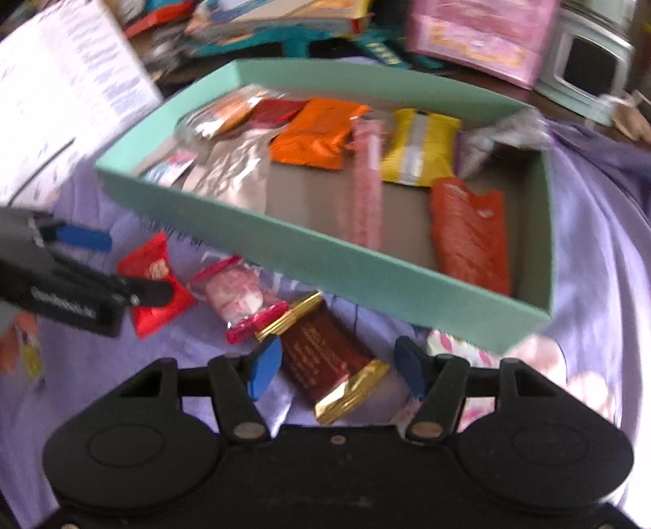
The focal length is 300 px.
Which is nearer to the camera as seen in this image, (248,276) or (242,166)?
(248,276)

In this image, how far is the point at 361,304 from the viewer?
0.184 metres

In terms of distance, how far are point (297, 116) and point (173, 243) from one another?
16.5 cm

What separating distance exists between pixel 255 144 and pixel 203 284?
13.2 cm

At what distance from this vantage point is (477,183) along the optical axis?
23.3 centimetres

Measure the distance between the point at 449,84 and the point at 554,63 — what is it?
260mm

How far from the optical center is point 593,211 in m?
0.207

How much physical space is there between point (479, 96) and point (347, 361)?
275 mm

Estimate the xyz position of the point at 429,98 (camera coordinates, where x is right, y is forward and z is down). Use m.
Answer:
(0.097, 0.270, -0.180)

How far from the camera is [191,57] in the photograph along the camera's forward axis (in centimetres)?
48.5

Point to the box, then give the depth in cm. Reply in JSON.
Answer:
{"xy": [366, 265], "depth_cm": 14.7}

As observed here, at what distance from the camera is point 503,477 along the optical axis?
38 mm

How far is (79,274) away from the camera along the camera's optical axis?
11.4cm

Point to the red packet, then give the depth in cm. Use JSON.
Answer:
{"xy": [153, 258], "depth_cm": 19.7}

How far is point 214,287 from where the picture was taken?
18.3cm

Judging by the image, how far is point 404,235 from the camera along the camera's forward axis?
209mm

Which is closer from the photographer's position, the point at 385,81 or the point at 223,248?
the point at 223,248

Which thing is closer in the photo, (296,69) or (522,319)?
(522,319)

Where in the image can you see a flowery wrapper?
(452,346)

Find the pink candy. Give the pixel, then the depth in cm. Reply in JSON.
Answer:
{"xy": [236, 293], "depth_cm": 17.8}

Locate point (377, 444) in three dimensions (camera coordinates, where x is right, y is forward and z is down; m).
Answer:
(0.008, 0.053, 0.035)
